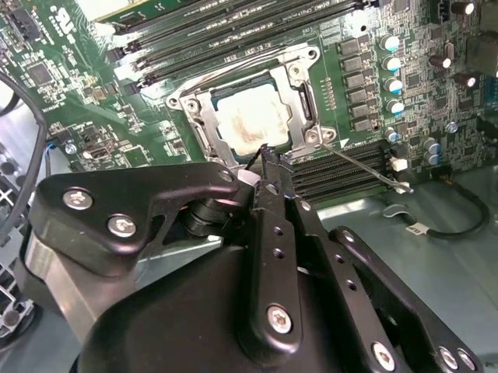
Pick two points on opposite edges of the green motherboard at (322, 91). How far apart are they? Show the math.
Real size ≈ 30.0 cm
Edges: (29, 91), (487, 91)
Apparent size = 487 − 29 = 458 px
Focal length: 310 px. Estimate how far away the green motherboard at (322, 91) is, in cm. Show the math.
Distance = focal length × real size / apparent size = 310 × 30.0 / 458 = 20.3 cm
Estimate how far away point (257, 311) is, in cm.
6.1
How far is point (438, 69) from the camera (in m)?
0.192
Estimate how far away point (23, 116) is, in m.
0.225
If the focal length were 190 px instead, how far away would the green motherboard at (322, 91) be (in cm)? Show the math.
Distance = focal length × real size / apparent size = 190 × 30.0 / 458 = 12.4 cm
